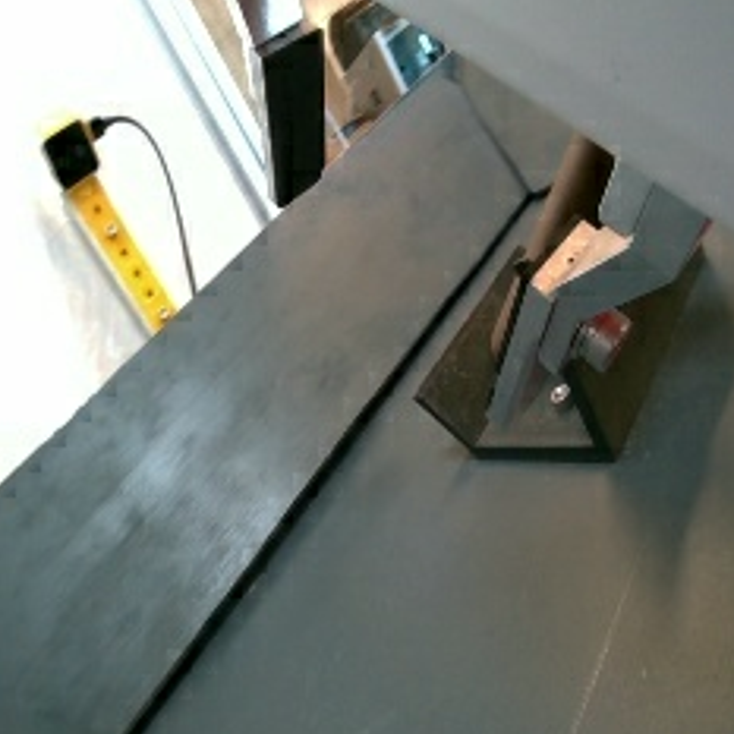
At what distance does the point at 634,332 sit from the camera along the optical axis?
0.215 meters

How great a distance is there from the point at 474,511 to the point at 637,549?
3.25 inches

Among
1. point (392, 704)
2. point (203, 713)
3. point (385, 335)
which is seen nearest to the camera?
point (392, 704)

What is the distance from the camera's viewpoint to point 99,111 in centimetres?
52.9

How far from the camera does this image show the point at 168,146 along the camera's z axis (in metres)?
0.560

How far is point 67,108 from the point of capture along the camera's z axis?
1.687 feet

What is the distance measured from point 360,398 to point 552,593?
9.66 inches

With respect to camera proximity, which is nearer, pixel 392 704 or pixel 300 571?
pixel 392 704

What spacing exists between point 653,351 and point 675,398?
0.98 inches

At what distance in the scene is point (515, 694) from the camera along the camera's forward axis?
0.529 feet

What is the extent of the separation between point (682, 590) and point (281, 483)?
0.277 metres

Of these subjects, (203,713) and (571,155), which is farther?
(203,713)

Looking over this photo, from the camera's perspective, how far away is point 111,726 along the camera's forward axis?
0.982ft

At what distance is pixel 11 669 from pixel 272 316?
0.275 meters

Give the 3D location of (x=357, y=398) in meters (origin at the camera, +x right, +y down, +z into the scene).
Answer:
(-0.008, 0.020, 0.409)

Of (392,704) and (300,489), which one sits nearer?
(392,704)

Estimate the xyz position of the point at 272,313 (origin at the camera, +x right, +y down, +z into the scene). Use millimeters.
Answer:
(-88, -37, 460)

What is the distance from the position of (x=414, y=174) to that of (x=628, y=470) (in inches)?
16.07

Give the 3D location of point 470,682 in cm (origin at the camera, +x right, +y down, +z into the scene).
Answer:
(3.7, 8.5, 17.5)

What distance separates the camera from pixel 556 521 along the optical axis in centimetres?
20.1

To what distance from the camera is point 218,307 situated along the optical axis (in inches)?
18.36

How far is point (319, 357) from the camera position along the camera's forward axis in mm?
431

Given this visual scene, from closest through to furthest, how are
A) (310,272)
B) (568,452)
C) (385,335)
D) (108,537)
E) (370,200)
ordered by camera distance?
(568,452), (108,537), (385,335), (310,272), (370,200)
